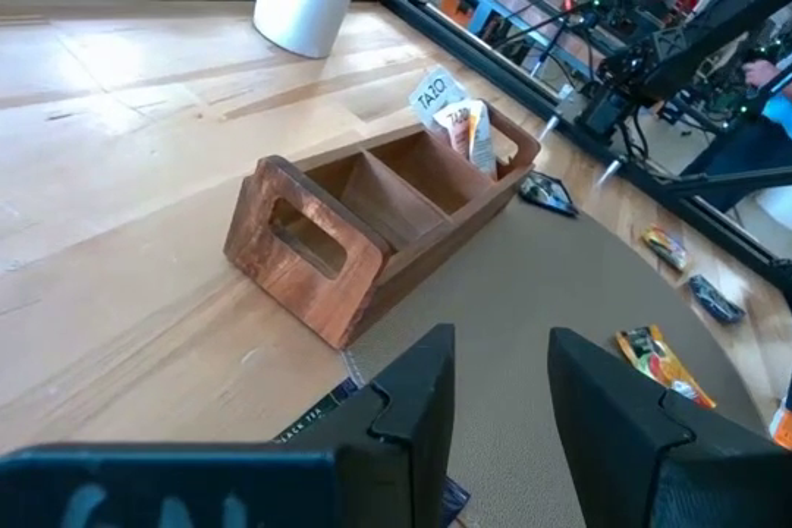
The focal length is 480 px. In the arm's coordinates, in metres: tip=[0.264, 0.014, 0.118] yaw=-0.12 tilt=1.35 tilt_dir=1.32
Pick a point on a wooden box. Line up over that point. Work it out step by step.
Wooden box: at (414, 206)
Where the gripper would land: below the picture
Error right in the picture ~ -0.012 m
Error up in the picture ~ 0.167 m
Picture right, in the arm's axes = (cos(yaw), sin(yaw)) = (cos(-0.12), sin(-0.12)) = (0.993, -0.120)
Picture up, in the arm's axes = (-sin(yaw), cos(yaw)) = (0.120, 0.993)
Move = error right * picture right + error up * picture up = -0.012 * (0.993, -0.120) + 0.167 * (0.120, 0.993) = (0.008, 0.167) m
New position = tip + move = (0.264, 0.014) + (0.008, 0.167) = (0.272, 0.181) m
Distance to move = sqrt(0.008**2 + 0.167**2) = 0.167 m
Already lined up (within 0.02 m)? 0.167 >= 0.02, so no
